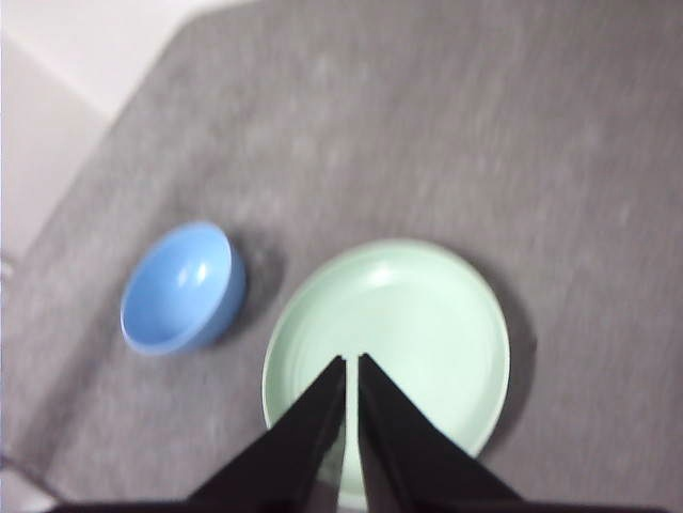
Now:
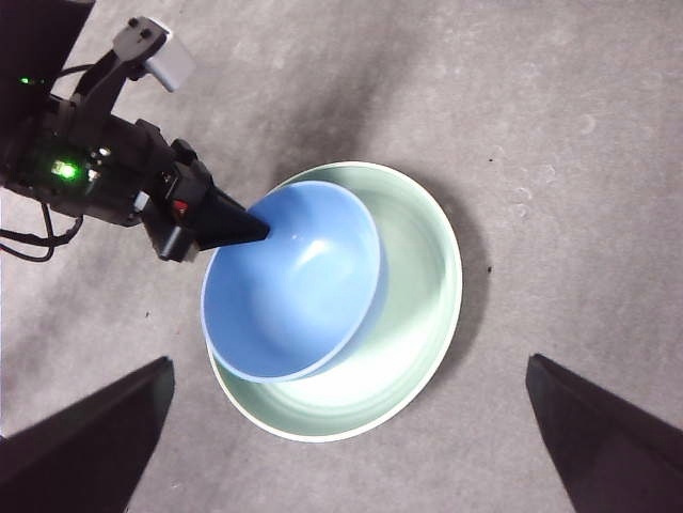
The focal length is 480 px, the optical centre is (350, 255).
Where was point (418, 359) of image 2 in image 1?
[467, 433]
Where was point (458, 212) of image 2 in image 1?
[502, 290]
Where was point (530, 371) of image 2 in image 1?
on the gripper
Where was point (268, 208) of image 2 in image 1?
moved
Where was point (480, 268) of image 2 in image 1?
[526, 345]
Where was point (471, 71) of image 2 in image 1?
[509, 166]
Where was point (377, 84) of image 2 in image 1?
[423, 178]
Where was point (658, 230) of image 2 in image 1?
out of view
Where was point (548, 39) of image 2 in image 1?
[579, 138]
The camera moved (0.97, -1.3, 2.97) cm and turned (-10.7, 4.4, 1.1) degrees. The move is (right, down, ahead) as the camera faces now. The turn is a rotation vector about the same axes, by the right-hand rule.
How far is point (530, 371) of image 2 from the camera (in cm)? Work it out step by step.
Same point in image 1: it moves with the camera, so can't triangulate
Depth by eye: about 12.0 cm
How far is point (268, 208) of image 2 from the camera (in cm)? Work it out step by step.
Same point in image 1: it moved, so can't triangulate
Depth by eye: about 34.4 cm
